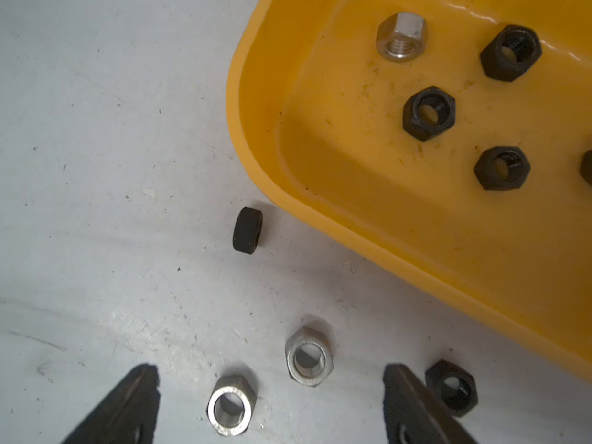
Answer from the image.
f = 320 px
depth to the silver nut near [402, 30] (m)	0.170
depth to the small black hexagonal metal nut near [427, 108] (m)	0.183
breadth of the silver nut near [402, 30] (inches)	1.0
